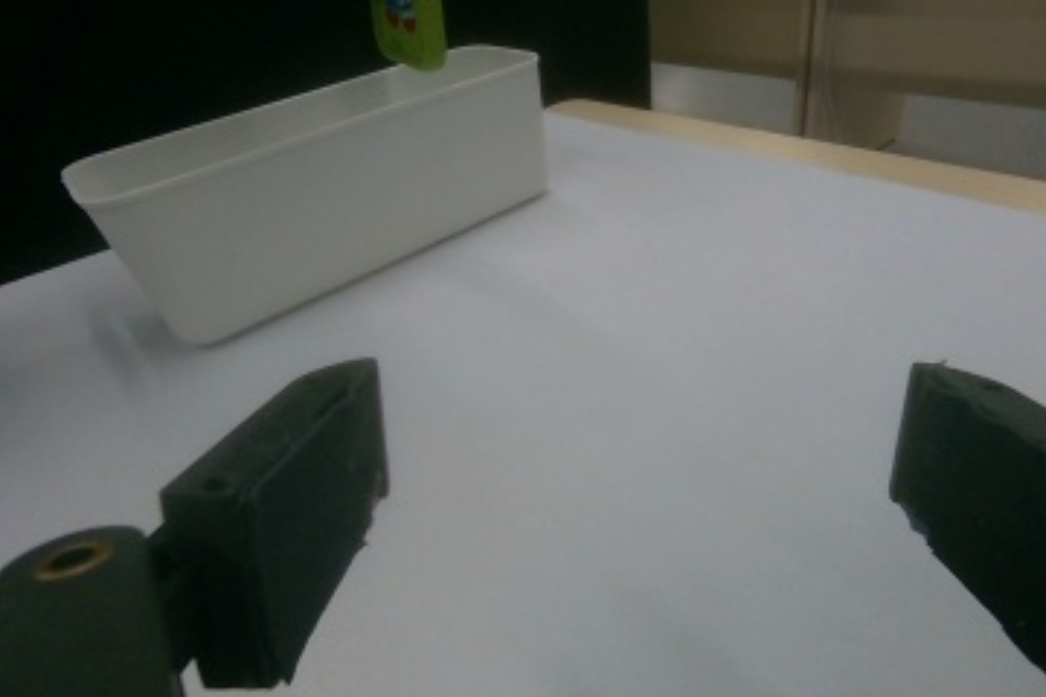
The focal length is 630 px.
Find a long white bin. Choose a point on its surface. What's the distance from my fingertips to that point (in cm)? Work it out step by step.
Where the fingertips would meet: pixel (630, 385), depth ≈ 11.2 cm
Long white bin: pixel (262, 204), depth ≈ 33.7 cm
Ahead = object depth - fingertip depth = 33.7 - 11.2 = 22.5 cm
Right of the fingertips ≈ -17.9 cm
Down from the fingertips ≈ -8.3 cm
Total distance = √(ahead² + right² + down²) = √(22.5² + (-17.9)² + (-8.3)²) = 29.9 cm
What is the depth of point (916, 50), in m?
1.51
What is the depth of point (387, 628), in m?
0.21
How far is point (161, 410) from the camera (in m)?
0.32
